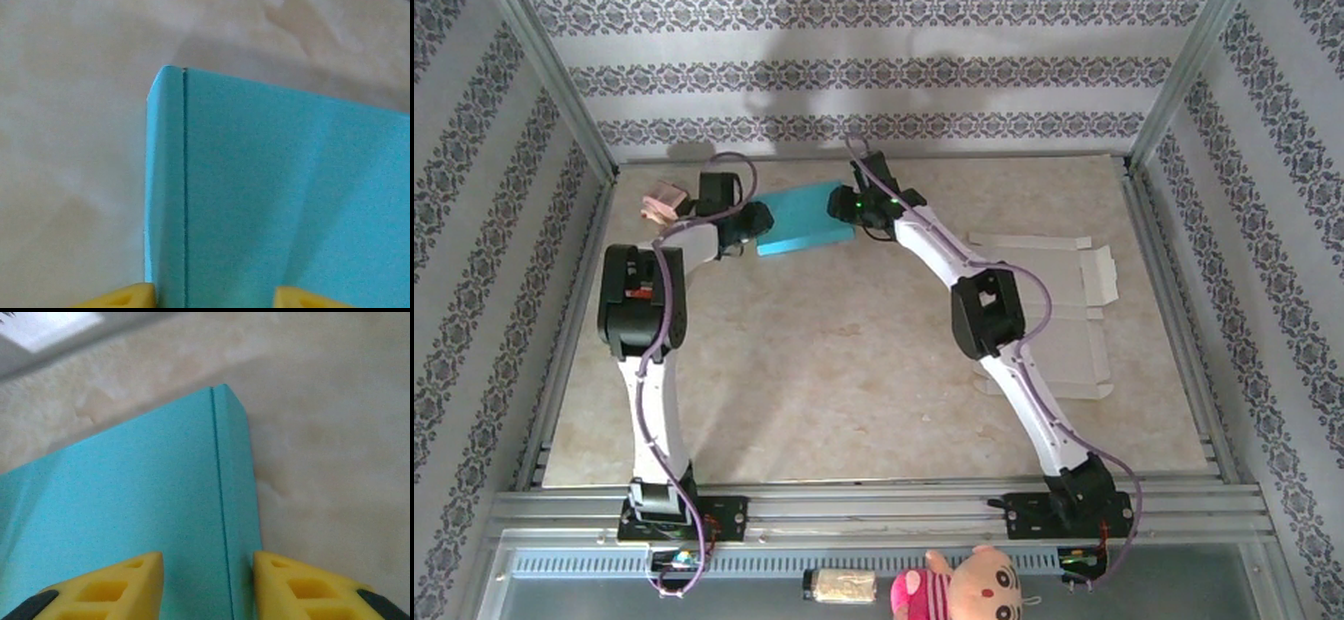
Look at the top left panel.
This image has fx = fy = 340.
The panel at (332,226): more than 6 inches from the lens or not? No.
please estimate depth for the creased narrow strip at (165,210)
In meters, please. 0.084
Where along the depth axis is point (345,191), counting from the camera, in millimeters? 105
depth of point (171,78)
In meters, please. 0.093
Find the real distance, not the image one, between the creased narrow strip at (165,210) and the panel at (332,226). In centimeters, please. 5.1
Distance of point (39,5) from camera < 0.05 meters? No.
